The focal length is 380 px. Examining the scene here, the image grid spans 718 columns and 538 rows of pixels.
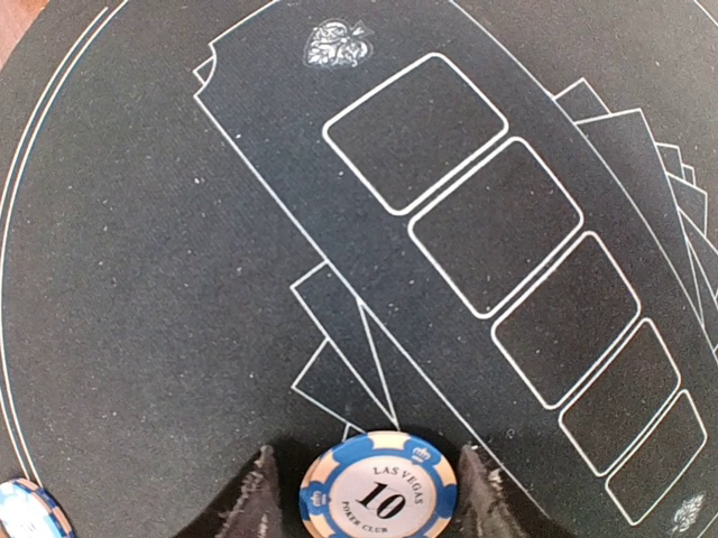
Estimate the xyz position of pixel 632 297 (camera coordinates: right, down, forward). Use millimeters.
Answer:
(84, 10, 99)

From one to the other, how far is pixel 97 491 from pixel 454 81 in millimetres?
175

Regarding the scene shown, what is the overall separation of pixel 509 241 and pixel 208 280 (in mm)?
82

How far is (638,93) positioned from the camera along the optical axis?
10.5 centimetres

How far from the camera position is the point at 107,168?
9.7cm

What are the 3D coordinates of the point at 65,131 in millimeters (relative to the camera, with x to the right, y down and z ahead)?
(-104, -47, 98)

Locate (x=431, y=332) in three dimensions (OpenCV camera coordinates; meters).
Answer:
(0.017, 0.017, 0.097)

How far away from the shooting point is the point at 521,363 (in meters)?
0.097

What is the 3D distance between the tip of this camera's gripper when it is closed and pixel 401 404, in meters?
0.020

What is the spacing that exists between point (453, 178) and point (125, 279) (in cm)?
9.7

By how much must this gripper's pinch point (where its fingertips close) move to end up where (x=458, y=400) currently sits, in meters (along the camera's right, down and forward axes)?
(0.023, -0.019, 0.003)

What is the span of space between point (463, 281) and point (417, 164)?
0.034 metres

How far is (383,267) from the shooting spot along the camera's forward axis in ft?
0.320

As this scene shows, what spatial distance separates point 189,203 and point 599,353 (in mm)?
127

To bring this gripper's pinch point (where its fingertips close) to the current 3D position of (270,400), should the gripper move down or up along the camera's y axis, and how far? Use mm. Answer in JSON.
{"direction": "up", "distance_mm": 19}

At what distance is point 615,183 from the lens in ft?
0.333

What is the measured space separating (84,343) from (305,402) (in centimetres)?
7.1

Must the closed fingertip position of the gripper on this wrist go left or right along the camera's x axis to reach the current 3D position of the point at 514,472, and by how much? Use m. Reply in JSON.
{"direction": "right", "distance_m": 0.042}

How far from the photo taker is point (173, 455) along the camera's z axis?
9.2cm

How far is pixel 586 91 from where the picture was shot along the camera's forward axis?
0.104 metres

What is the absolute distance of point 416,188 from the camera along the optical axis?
9.9 centimetres

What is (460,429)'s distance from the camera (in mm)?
95
